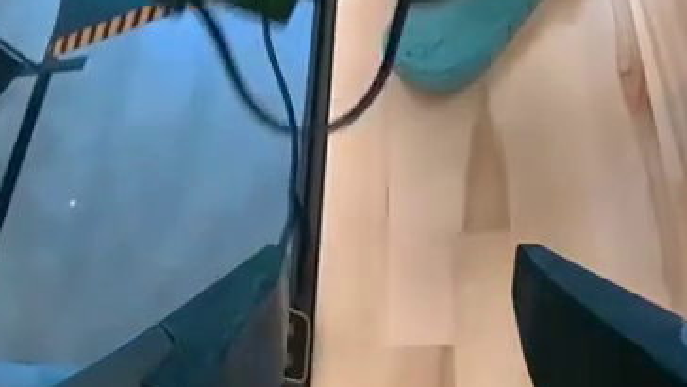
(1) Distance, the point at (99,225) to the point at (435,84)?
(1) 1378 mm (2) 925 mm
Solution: (1)
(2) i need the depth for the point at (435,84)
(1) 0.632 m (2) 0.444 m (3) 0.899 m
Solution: (2)
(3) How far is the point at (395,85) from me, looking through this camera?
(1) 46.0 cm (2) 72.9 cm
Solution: (1)
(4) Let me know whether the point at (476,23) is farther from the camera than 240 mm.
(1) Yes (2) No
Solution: (1)
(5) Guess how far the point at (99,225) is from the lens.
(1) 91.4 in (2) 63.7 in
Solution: (2)
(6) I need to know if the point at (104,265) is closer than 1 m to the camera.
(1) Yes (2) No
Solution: (2)
